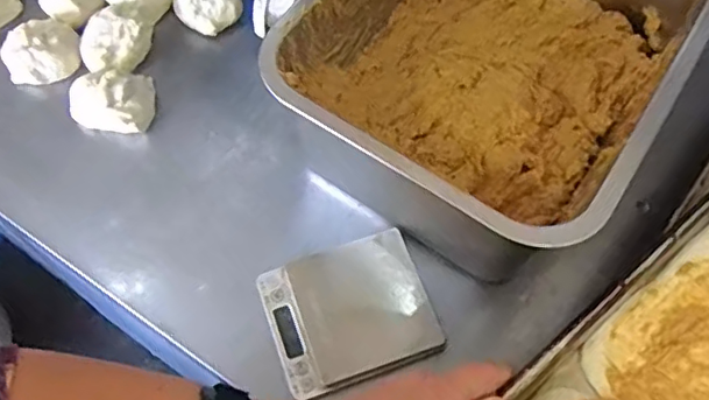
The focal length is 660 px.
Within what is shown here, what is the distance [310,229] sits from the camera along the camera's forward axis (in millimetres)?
583

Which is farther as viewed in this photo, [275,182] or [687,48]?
[275,182]

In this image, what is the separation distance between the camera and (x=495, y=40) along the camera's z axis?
637 mm

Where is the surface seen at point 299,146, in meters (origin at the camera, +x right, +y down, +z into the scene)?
(-0.053, -0.051, 0.610)

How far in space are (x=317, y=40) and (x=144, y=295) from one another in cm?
26.2

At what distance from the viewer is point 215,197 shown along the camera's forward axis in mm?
588

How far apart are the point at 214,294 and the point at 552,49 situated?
0.383 metres

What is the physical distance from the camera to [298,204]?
59.5 cm

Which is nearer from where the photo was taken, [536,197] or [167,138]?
[536,197]

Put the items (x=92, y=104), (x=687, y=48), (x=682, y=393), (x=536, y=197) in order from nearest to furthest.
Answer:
(x=682, y=393) → (x=687, y=48) → (x=536, y=197) → (x=92, y=104)

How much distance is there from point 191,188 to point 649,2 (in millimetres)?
462

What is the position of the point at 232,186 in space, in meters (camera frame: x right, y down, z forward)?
(-0.113, -0.013, 0.596)

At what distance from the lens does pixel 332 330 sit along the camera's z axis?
0.530 meters

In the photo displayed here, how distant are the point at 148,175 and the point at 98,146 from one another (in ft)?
0.230

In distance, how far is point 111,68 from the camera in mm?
612

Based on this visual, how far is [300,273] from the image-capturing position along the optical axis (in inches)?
21.64

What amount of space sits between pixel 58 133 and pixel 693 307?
0.563 m

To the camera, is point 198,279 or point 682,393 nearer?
point 682,393

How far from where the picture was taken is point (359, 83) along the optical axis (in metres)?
0.589

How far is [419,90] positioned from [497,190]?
0.396 ft

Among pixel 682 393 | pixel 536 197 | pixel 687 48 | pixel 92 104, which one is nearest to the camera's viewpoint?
pixel 682 393

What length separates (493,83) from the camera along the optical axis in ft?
1.881

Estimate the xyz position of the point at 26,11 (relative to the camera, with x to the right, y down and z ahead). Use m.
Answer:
(-0.347, -0.198, 0.653)
